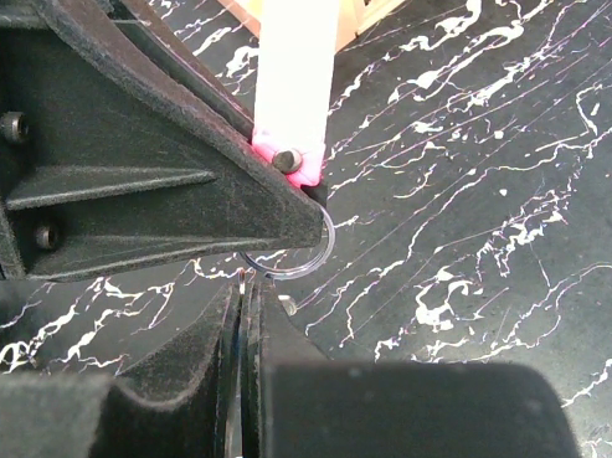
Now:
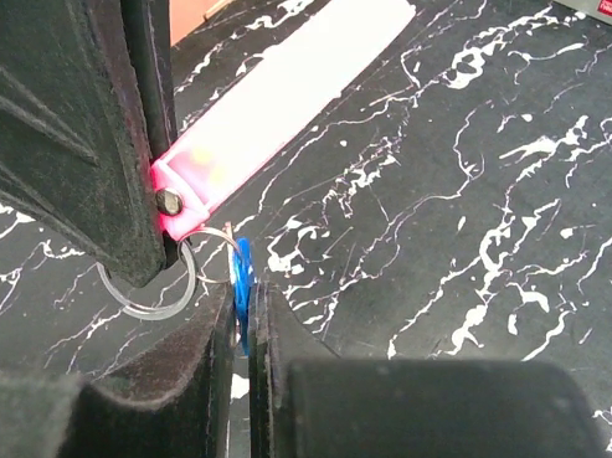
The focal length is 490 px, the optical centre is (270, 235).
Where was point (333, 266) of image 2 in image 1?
[485, 327]
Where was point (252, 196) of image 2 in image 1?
[402, 239]
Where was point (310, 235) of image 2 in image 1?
[462, 290]
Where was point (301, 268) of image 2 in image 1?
[450, 325]
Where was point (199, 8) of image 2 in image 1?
[352, 24]
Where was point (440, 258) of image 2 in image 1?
[607, 337]
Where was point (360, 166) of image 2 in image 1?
[521, 221]
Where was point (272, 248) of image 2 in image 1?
[420, 299]
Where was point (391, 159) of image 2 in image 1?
[557, 216]
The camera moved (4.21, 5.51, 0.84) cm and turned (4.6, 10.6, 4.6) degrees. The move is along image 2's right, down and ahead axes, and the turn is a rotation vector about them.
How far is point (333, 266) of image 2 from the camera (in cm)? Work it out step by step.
Same point in image 1: (485, 327)
Lens distortion: small
Corrected for the turn = (485, 327) rotated by (-4.6, -10.6, -4.6) degrees = (394, 348)
Disparity in y = 348 - 266 = 82 px
Pixels from centre = 348 - 235 = 113 px
Depth = (focal length · move down - pixels from centre · move ahead) / disparity = (490 · 5.51 - 113 · 0.84) / 82 = (2699.9 - 94.92) / 82 = 2604.98 / 82 = 31.8 cm
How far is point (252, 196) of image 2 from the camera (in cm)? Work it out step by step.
Same point in image 1: (402, 239)
Lens distortion: small
Corrected for the turn = (402, 239) rotated by (-4.6, -10.6, -4.6) degrees = (310, 271)
Disparity in y = 271 - 196 = 75 px
Pixels from centre = 271 - 235 = 36 px
Depth = (focal length · move down - pixels from centre · move ahead) / disparity = (490 · 5.51 - 36 · 0.84) / 75 = (2699.9 - 30.24) / 75 = 2669.66 / 75 = 35.6 cm
